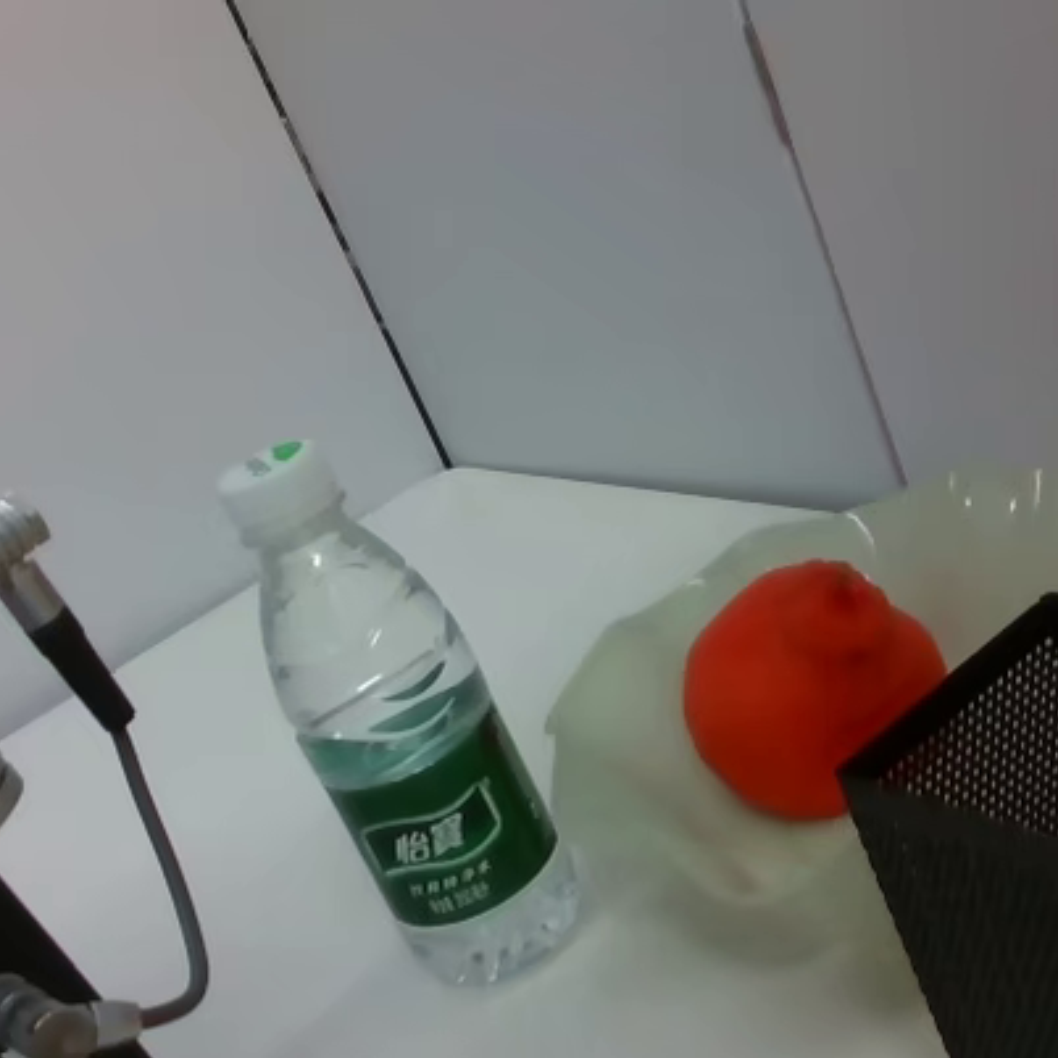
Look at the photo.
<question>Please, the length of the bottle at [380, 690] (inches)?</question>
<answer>7.0</answer>
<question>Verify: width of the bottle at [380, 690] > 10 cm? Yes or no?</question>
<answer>no</answer>
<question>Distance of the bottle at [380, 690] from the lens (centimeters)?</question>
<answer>46.3</answer>
